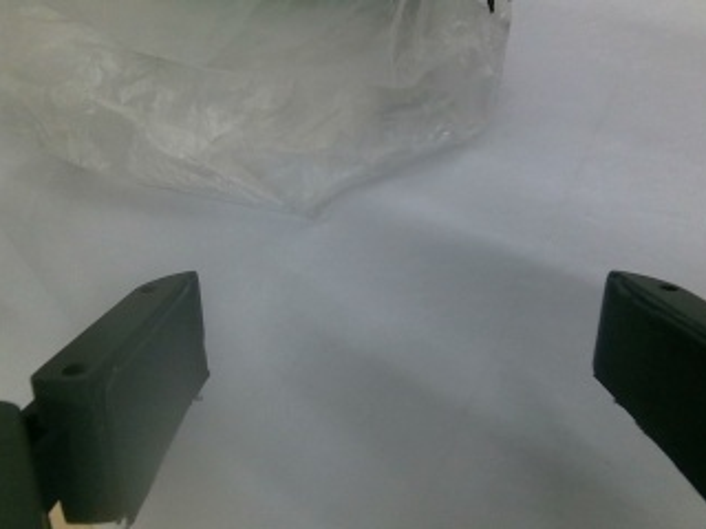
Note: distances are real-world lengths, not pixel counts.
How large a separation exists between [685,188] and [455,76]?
9.4cm

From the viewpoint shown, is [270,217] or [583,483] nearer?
[583,483]

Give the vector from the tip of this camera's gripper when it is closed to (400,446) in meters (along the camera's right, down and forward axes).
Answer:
(0.003, 0.042, 0.014)

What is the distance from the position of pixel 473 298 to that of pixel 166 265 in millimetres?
103

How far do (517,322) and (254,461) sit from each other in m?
0.085

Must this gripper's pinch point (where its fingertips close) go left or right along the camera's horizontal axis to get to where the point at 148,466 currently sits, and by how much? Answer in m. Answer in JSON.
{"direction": "left", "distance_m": 0.042}

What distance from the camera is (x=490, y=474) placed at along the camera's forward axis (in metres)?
0.120

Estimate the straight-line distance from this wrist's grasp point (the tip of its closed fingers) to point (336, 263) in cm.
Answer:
5.1

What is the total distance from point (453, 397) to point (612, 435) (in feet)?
0.135

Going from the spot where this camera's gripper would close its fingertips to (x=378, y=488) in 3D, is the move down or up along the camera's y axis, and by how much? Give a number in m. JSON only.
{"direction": "down", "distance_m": 0.050}

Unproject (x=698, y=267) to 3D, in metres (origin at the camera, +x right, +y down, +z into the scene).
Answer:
(0.108, 0.001, 0.148)

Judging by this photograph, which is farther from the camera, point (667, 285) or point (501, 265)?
point (501, 265)

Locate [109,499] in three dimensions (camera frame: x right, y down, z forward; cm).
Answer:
(-3.4, 3.3, 6.7)

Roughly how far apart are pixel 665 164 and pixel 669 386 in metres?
0.124

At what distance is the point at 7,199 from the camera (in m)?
0.190

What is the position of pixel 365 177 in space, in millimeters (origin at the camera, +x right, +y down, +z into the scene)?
(5, -32, 178)

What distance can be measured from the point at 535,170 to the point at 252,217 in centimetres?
10.4

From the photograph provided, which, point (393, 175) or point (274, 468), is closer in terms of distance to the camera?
point (274, 468)

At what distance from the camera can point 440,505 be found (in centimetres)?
11.8

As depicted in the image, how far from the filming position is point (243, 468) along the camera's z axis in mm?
128

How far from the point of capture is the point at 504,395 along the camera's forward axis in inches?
5.18

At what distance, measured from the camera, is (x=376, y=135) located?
0.607ft

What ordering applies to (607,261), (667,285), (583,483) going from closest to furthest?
1. (667,285)
2. (583,483)
3. (607,261)

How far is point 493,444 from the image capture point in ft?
0.409

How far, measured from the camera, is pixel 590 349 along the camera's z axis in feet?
0.448

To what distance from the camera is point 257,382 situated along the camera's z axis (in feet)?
0.461

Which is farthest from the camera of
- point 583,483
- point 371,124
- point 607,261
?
point 371,124
